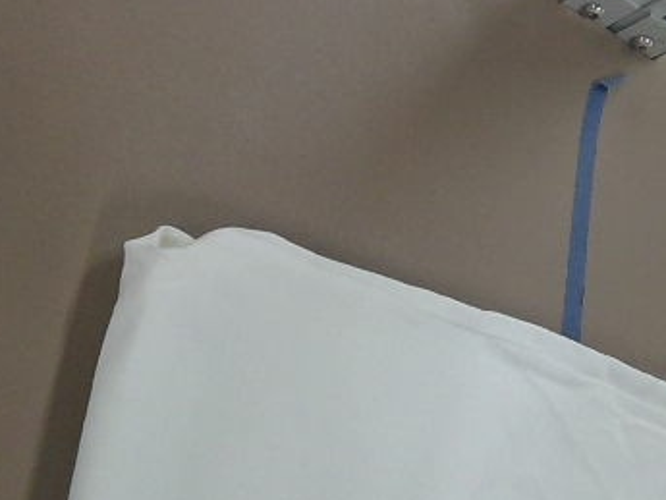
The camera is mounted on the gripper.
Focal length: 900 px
<question>whats closer to the camera the point at (487, 211) or the point at (89, 446)
[a] the point at (89, 446) [b] the point at (487, 211)</question>
<answer>a</answer>
<question>Could you check which is nearer to the camera, the point at (300, 107) or the point at (510, 182)?
[a] the point at (300, 107) [b] the point at (510, 182)</question>
<answer>a</answer>
<question>Where along the depth axis is the point at (352, 431), counting from the camera?
[a] 124in [b] 12in [c] 57in [d] 26in</question>
<answer>b</answer>
